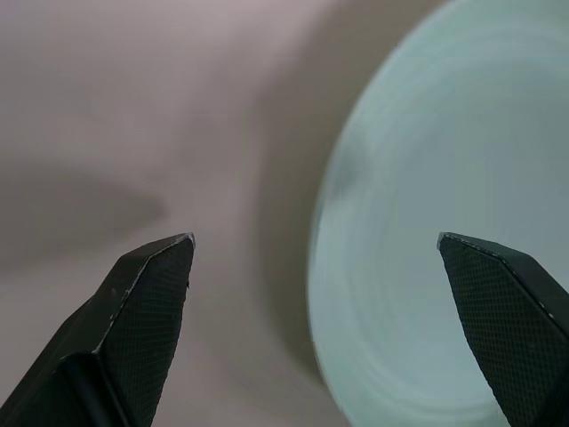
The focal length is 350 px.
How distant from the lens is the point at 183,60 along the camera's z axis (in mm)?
105

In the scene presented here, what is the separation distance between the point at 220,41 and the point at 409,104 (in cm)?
7.1

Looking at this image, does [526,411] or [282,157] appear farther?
[282,157]

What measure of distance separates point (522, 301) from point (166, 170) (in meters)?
0.10

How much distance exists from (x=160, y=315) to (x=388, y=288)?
0.10 meters

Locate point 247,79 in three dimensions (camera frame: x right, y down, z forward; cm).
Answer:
(-1.2, -4.4, 11.4)

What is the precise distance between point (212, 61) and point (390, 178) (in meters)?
0.08

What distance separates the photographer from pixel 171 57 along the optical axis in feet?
0.34

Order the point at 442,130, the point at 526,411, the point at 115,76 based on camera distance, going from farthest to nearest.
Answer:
the point at 442,130 > the point at 115,76 > the point at 526,411

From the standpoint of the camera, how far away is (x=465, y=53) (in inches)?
5.23

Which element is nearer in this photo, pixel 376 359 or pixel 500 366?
pixel 500 366

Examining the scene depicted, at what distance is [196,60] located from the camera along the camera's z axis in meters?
0.11

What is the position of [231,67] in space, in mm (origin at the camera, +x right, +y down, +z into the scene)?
(-17, -47, 111)

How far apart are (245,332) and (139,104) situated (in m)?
0.08

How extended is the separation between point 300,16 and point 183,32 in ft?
0.13

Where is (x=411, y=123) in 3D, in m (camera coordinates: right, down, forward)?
(0.047, -0.035, 0.131)

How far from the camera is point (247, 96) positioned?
0.377 feet

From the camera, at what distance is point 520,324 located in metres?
0.07

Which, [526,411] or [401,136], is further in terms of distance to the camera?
[401,136]

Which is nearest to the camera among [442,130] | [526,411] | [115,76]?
[526,411]

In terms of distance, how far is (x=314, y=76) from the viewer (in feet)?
0.39

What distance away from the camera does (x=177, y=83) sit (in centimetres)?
10.6

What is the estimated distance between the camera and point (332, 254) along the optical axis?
13.4 cm
